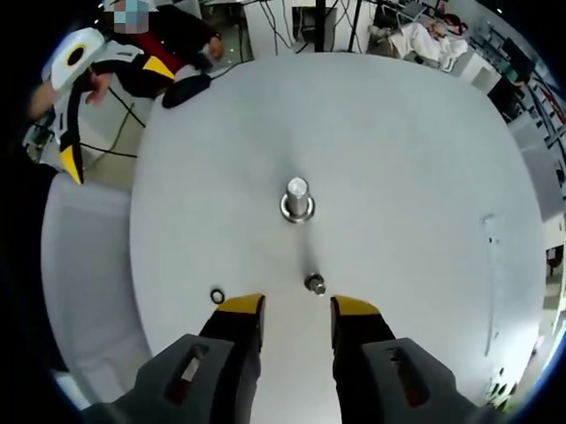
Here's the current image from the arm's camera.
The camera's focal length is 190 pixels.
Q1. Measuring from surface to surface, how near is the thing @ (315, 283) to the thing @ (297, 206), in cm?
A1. 5.5

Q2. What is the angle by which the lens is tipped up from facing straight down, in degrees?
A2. 16

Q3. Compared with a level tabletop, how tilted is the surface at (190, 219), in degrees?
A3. 0

